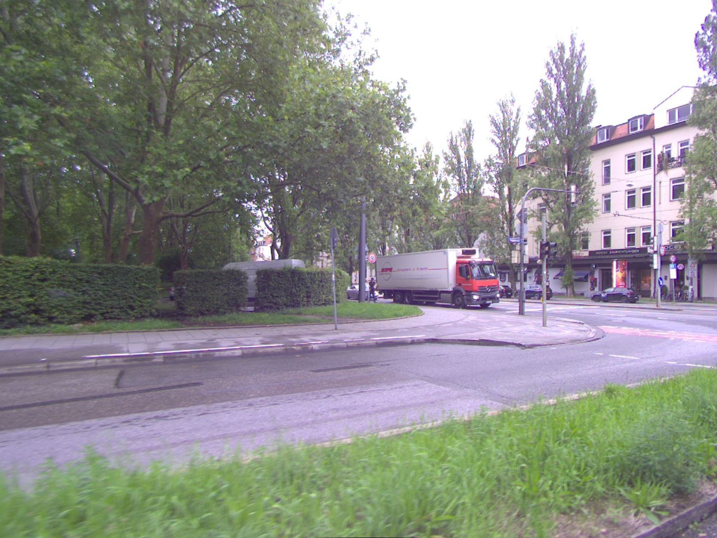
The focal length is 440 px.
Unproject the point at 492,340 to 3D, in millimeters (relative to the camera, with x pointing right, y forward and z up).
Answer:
(3372, 10998, -1736)

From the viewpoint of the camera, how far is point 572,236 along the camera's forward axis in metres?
50.2

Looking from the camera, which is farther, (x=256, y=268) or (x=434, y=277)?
(x=434, y=277)

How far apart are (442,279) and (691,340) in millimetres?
17791

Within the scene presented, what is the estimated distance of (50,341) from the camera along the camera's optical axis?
9.57 metres

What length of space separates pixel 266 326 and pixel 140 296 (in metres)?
3.90

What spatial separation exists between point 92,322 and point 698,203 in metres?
42.5

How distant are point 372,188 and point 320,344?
215 inches

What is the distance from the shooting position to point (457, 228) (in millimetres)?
66579

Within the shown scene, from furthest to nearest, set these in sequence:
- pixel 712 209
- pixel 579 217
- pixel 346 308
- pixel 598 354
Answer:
pixel 579 217
pixel 712 209
pixel 346 308
pixel 598 354

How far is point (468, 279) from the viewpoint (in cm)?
2676

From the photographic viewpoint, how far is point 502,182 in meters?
57.8

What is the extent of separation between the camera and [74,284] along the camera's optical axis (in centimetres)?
1185

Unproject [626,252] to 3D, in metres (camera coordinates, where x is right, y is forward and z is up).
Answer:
(30.63, 49.49, 1.83)

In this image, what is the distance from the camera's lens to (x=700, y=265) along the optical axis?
43387 millimetres

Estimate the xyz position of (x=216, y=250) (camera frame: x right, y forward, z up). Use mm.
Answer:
(-15627, 49042, 1946)

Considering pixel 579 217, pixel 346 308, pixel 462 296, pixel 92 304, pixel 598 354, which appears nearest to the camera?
pixel 598 354

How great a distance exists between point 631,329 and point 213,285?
13.9 metres

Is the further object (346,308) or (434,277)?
(434,277)

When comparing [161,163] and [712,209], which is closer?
[161,163]

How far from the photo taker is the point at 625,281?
169ft

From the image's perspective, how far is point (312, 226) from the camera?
34580mm

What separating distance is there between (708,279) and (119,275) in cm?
5161
